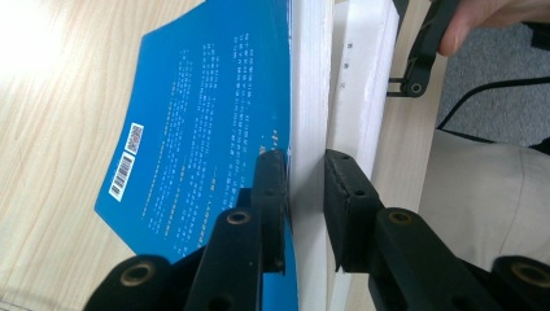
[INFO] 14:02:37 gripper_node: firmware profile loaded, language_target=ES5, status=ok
Estimate the camera's range to the spot at [22, 131]. A rough figure will do. Say it as you would aloud. two hundred ninety-nine millimetres
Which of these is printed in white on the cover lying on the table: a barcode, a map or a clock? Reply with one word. Barcode
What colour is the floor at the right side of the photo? Dark grey
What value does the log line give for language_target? ES5
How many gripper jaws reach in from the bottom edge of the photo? Two gripper jaws reach in from the bottom edge.
